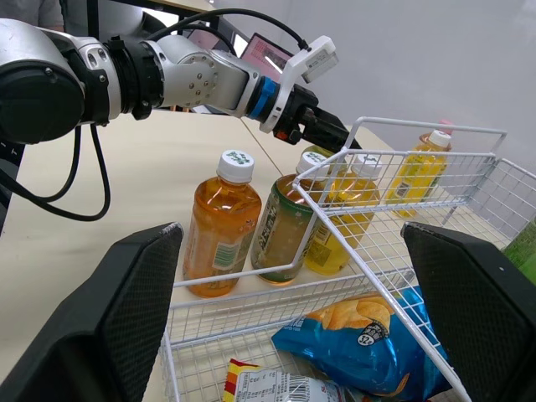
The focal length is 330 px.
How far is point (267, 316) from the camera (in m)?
0.327
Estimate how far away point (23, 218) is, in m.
0.350
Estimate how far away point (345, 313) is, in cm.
25.1
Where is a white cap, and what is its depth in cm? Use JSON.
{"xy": [235, 167], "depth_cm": 26.4}
